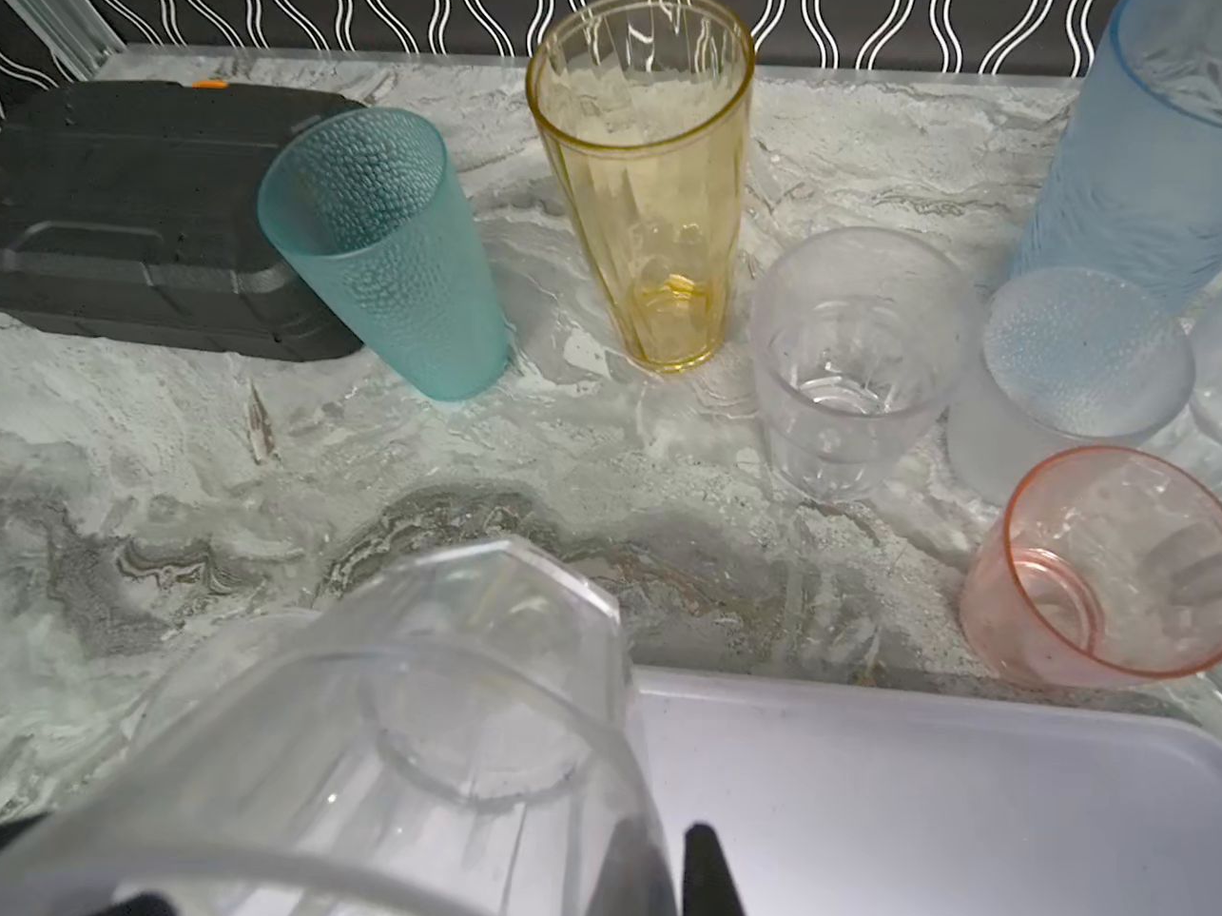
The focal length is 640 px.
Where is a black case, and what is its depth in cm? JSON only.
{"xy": [95, 226], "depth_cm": 33.5}
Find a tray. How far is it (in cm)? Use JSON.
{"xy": [1014, 877], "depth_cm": 23.7}
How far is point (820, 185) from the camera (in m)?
0.397
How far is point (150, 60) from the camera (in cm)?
54.3
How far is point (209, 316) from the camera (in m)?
0.338
